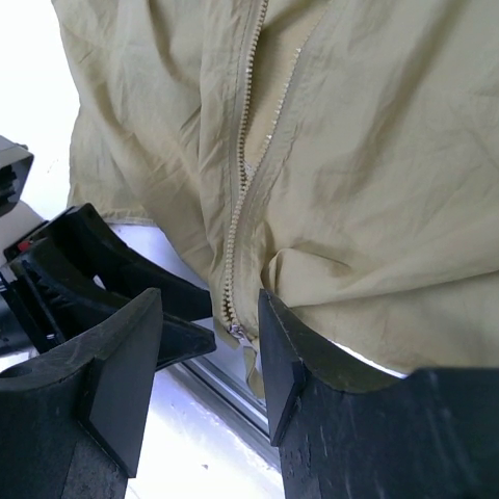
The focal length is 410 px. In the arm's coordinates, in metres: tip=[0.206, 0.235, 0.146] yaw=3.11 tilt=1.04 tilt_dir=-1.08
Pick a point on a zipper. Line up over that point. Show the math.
Zipper: pixel (241, 166)
Going straight down, the gripper lands at: (332, 277)
Error right in the picture ≈ -0.081 m
Error up in the picture ≈ 0.072 m
Picture right, in the arm's axes = (cos(yaw), sin(yaw)) = (cos(3.11), sin(3.11)) = (-1.000, 0.032)
Picture up, in the arm's axes = (-sin(yaw), cos(yaw)) = (-0.032, -1.000)
Move = error right * picture right + error up * picture up = -0.081 * (-1.000, 0.032) + 0.072 * (-0.032, -1.000) = (0.079, -0.075) m
Goal = tip + move = (0.206, 0.235) + (0.079, -0.075) = (0.285, 0.160) m
Length of the move = sqrt(0.079^2 + (-0.075)^2) = 0.109 m
Lined up to begin with (within 0.02 m)? 0.109 >= 0.02, so no
